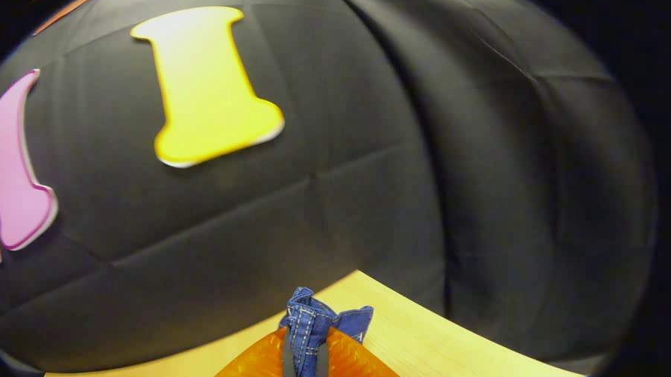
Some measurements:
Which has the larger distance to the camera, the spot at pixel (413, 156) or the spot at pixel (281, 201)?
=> spot at pixel (413, 156)
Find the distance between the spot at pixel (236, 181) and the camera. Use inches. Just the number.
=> 9.2
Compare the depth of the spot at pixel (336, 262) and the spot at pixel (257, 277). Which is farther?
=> spot at pixel (336, 262)
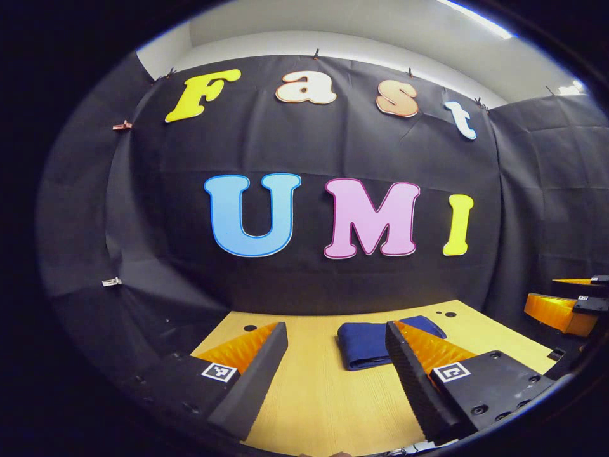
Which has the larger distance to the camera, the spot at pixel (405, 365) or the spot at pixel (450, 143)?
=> spot at pixel (450, 143)
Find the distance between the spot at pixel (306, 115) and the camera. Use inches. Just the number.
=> 26.5
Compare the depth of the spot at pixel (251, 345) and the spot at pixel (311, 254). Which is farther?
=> spot at pixel (311, 254)
